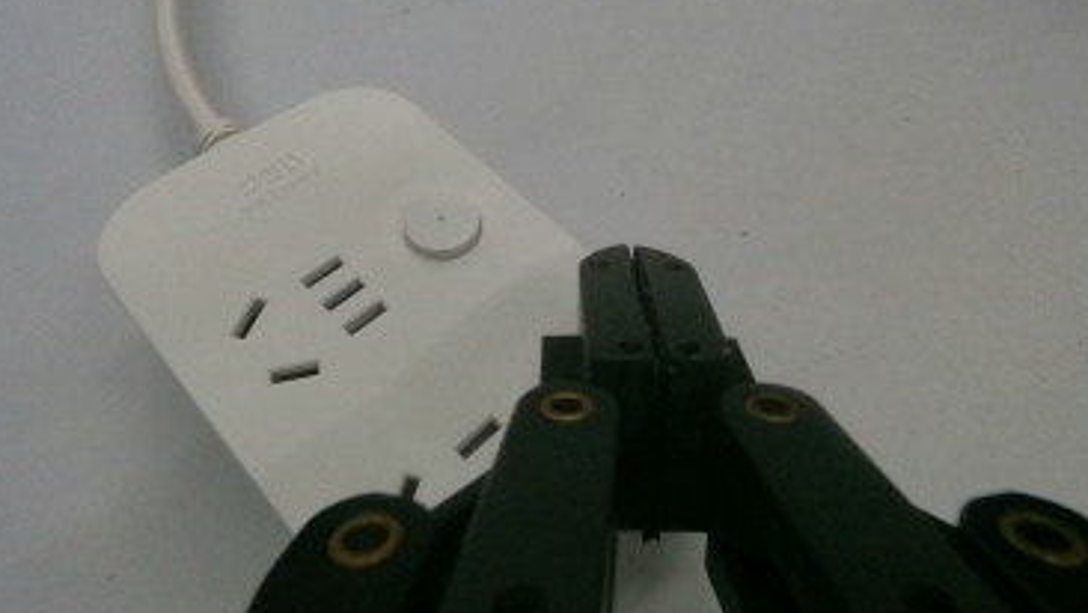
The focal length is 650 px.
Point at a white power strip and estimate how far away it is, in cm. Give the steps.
Location: (343, 275)
Edges: (206, 410), (506, 186)
Size in the image = sqrt((506 - 206)^2 + (410 - 186)^2) = 374 px
Physical size ≈ 6.5 cm
Depth = focal length * physical size / size in the image = 650 * 6.5 / 374 = 11.3 cm
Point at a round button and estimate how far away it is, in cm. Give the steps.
Location: (444, 215)
Edges: (402, 229), (480, 229)
Size in the image = 480 - 402 = 78 px
Physical size ≈ 1.4 cm
Depth = focal length * physical size / size in the image = 650 * 1.4 / 78 = 11.7 cm
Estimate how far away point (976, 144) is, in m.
0.190
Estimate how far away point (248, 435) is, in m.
0.098
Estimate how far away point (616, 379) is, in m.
0.079
